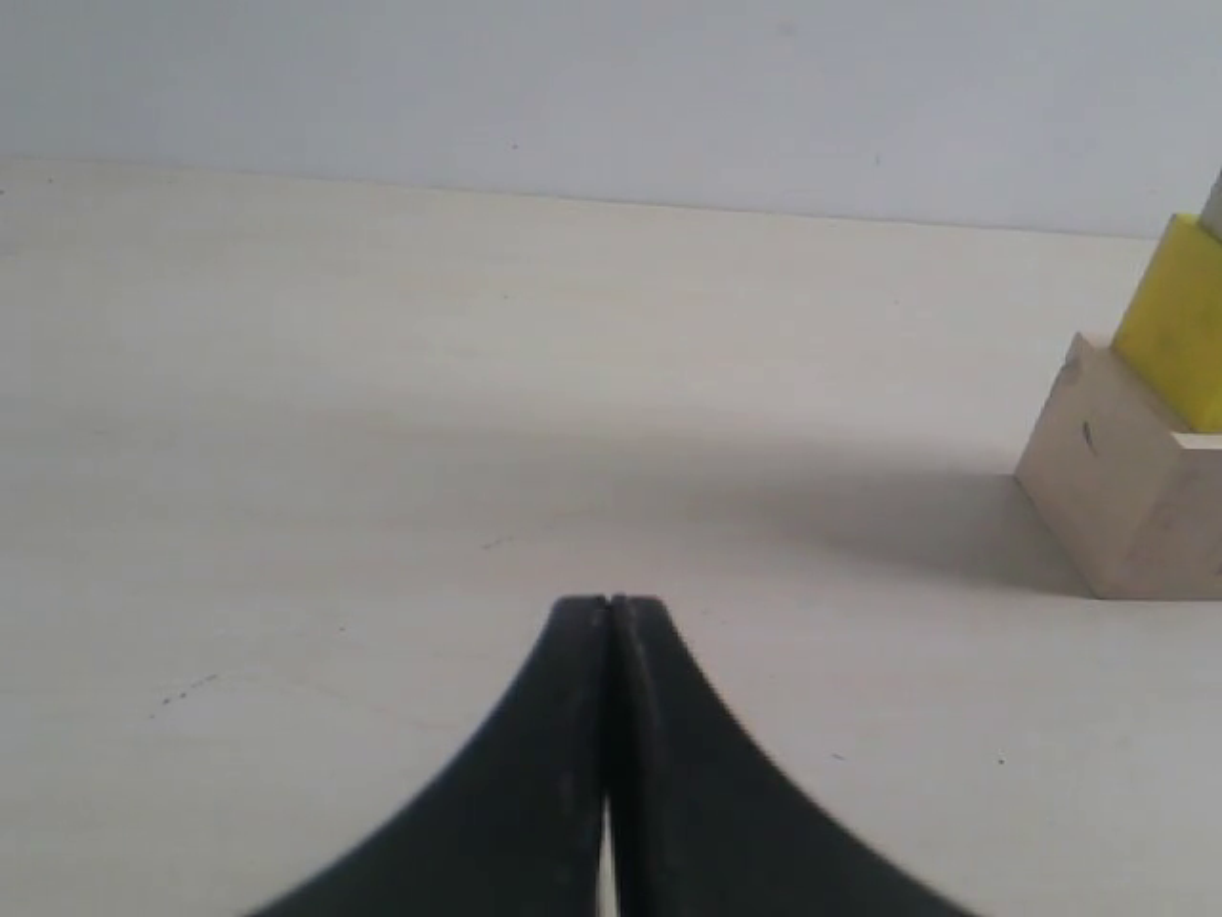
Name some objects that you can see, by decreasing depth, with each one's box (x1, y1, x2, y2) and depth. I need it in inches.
beige wooden block: [1016, 334, 1222, 600]; 14.4 in
yellow block: [1113, 214, 1222, 434]; 14.1 in

